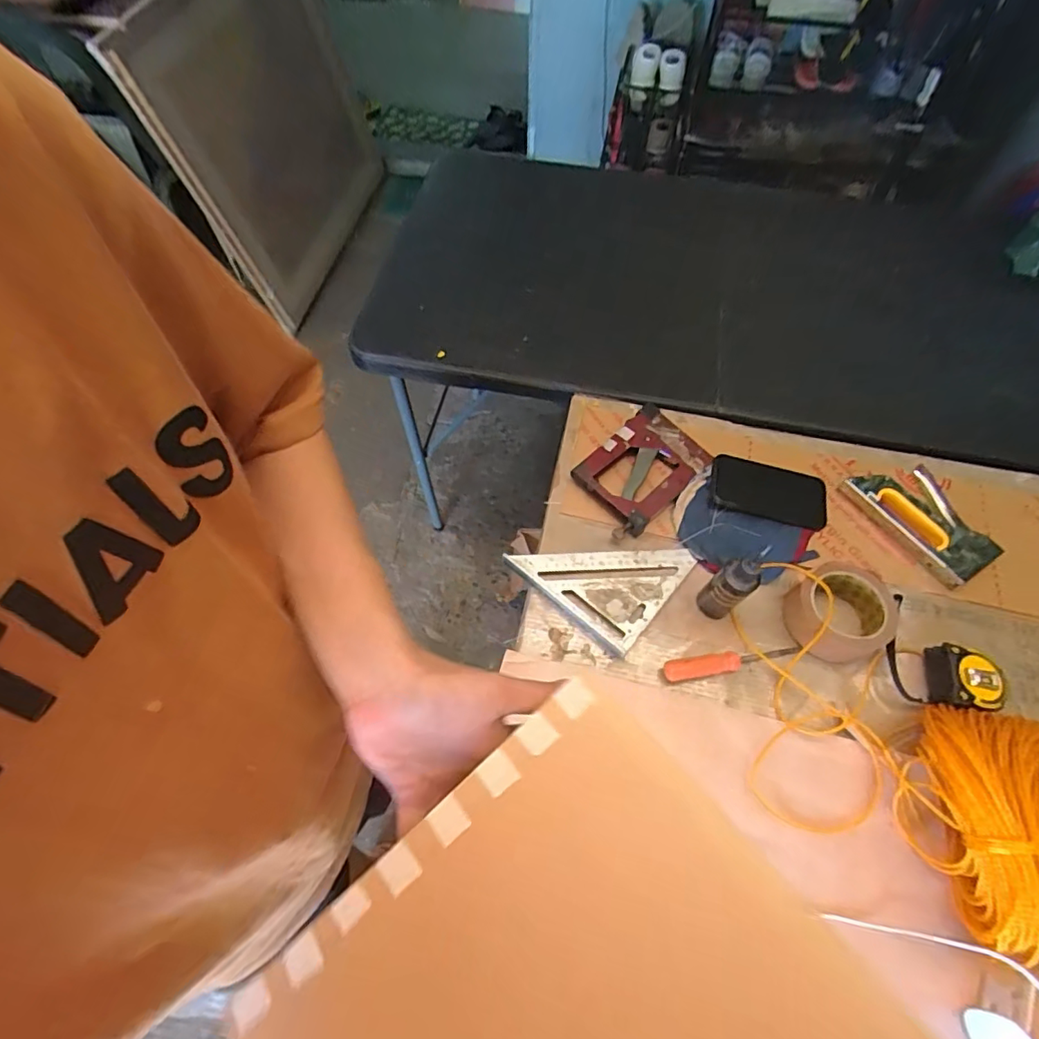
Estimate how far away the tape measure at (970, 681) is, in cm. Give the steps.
Edge pixels: (924, 679), (1006, 679)
Real span across the line of sight ≈ 8.8 cm
Apparent span = 1006 − 924 = 82 px
Focal length ≈ 540 px
Depth = focal length × real span / apparent span = 540 × 8.8 / 82 = 58.0 cm
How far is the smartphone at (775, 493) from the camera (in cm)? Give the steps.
Edge pixels: (710, 478), (826, 507)
Real span across the line of sight ≈ 15.4 cm
Apparent span = √((826 − 710)² + (507 − 478)²) = 120 px
Depth = focal length × real span / apparent span = 540 × 15.4 / 120 = 69.3 cm
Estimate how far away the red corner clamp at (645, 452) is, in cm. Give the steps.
Edge pixels: (618, 537), (708, 452)
Real span across the line of sight ≈ 16.4 cm
Apparent span = √((708 − 618)² + (537 − 452)²) = 124 px
Depth = focal length × real span / apparent span = 540 × 16.4 / 124 = 71.4 cm
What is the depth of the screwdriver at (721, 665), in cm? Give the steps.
Edge pixels: (660, 674), (799, 651)
Real span across the line of sight ≈ 15.9 cm
Apparent span = √((799 − 660)² + (674 − 651)²) = 141 px
Depth = focal length × real span / apparent span = 540 × 15.9 / 141 = 60.9 cm
